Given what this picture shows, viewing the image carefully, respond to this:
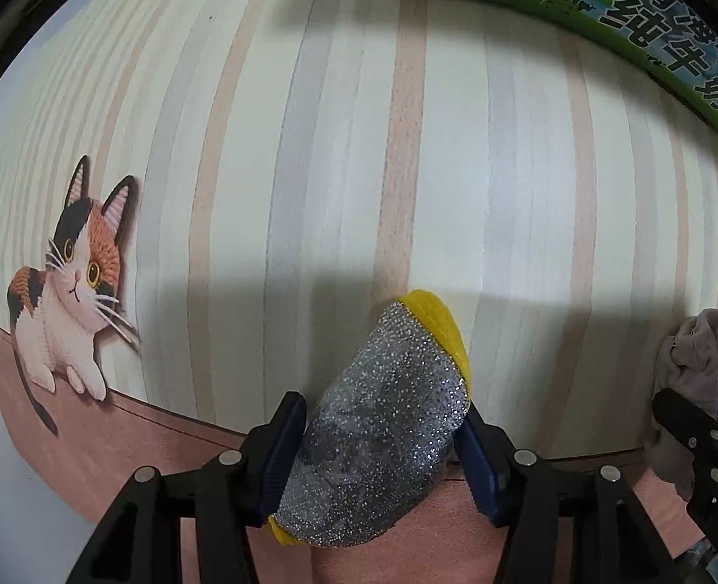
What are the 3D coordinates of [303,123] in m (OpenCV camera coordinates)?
(-0.022, -0.065, 0.105)

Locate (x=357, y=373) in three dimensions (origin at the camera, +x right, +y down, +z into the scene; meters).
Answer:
(-0.001, 0.025, 0.095)

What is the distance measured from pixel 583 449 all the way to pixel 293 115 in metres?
0.194

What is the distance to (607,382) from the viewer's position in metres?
0.100

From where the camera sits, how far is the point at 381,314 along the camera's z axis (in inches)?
4.10

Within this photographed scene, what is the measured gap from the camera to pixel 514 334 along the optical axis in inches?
4.06

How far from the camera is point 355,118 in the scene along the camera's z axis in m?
0.103

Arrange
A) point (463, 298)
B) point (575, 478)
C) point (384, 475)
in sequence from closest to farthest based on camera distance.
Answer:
point (575, 478) < point (384, 475) < point (463, 298)

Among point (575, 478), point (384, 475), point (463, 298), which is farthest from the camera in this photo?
point (463, 298)

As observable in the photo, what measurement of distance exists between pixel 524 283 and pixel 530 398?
0.047m

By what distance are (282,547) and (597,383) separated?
0.595 feet

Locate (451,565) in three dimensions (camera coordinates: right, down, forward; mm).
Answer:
(50, 149, 113)

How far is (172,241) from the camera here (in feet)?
0.376

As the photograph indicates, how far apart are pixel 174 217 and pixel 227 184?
0.096 feet

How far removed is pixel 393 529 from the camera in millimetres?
115

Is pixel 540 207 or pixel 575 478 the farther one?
pixel 540 207

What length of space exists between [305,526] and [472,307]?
104 millimetres

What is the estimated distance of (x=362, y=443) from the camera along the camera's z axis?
8.7 centimetres

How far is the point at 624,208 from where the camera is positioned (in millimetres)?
93

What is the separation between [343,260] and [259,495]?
0.258ft

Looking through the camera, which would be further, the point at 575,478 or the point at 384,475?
the point at 384,475

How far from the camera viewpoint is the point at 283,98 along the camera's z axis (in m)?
0.105
